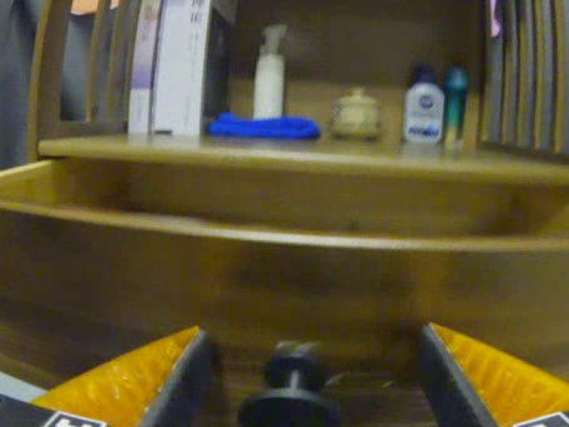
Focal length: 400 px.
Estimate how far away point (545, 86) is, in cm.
43.8
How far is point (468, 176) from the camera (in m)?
0.302
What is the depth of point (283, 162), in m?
0.306
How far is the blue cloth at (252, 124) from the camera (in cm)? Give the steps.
Actual size ≈ 14.0 cm
Endpoints: (211, 123), (318, 128)
Size in pixels = √((318 − 211)² + (128 − 123)²) = 107 px
Depth = focal length × actual size ÷ size in pixels = 400 × 14.0 ÷ 107 = 52.3 cm
